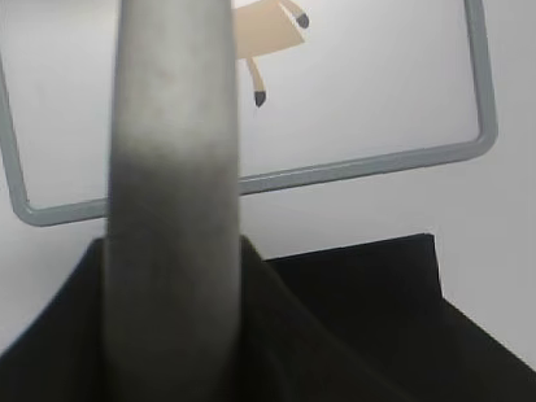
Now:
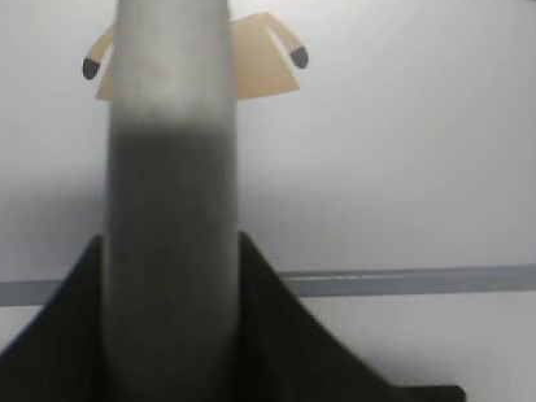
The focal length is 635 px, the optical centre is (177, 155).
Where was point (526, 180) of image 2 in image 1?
[460, 85]
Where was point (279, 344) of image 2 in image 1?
on the gripper
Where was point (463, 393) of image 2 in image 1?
[433, 239]
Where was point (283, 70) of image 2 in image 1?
[292, 30]
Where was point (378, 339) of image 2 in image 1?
[376, 206]
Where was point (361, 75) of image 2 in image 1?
[345, 27]
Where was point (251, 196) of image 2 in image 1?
[280, 117]
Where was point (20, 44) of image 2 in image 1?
[114, 32]
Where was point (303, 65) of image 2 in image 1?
[305, 26]
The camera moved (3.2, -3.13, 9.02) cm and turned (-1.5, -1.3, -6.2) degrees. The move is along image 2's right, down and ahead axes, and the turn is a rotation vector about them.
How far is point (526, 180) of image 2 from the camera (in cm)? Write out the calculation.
Match in image 1: (460, 85)
Lens distortion: small
Without the rotation = (460, 85) rotated by (1.5, 1.3, 6.2) degrees = (485, 100)
Disparity in y = 100 - 180 = -80 px
Pixels from centre = 100 - 155 = -55 px
Depth = (focal length * move down - pixels from centre * move ahead) / disparity = (635 * (-3.13) - (-55) * 9.02) / (-80) = (-1987.55 - (-496.1)) / (-80) = -1491.45 / (-80) = 18.6 cm
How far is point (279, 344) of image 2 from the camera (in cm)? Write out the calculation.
Match in image 1: it moves with the camera, so can't triangulate
Depth ~ 8.2 cm
